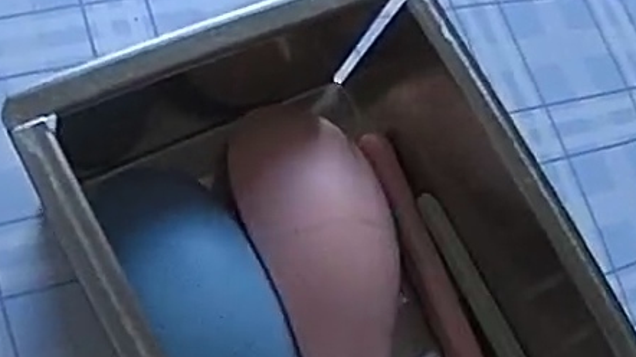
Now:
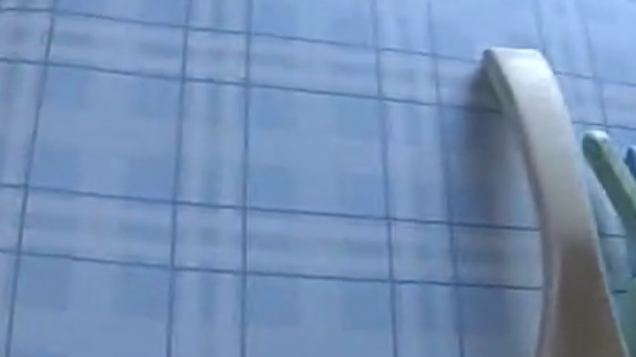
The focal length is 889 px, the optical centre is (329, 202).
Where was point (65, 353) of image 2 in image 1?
out of view
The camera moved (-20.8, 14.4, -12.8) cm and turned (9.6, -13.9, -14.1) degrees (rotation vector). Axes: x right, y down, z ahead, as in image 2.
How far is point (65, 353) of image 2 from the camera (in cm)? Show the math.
Same point in image 1: out of view, so can't triangulate
Depth by eye ≈ 18.4 cm
